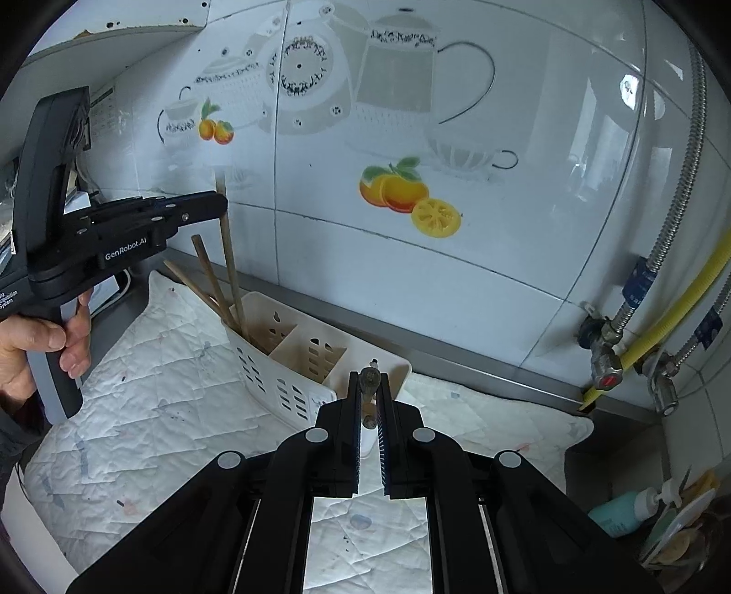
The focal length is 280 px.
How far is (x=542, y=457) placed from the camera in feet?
1.029

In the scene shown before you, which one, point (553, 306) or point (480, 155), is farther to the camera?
point (553, 306)

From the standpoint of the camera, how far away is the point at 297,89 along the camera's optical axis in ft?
0.654

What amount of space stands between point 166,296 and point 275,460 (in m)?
0.500

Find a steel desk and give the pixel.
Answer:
[457, 366]

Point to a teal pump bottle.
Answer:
(617, 514)

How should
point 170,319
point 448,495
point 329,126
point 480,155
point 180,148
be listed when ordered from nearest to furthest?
point 448,495
point 480,155
point 329,126
point 180,148
point 170,319

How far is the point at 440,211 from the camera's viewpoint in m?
0.236

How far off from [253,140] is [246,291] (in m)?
0.199

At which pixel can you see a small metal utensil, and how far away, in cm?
(369, 379), 11.8 cm

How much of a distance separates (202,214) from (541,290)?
0.989 feet

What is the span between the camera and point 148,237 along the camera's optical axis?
102mm

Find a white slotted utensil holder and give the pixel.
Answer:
[293, 366]

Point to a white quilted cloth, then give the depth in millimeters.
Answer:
[160, 389], 328 millimeters

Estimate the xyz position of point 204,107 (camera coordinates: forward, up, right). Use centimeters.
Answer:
(23.0, 24.5, -19.3)

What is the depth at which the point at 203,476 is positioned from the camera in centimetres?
5.7

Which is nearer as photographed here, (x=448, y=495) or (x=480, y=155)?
(x=448, y=495)

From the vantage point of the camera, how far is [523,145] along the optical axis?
172 mm

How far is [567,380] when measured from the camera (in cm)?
29.0

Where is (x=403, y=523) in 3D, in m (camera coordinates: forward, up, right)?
(0.253, -0.244, 0.044)

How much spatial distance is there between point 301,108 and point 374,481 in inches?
16.16

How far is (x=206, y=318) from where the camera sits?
410mm
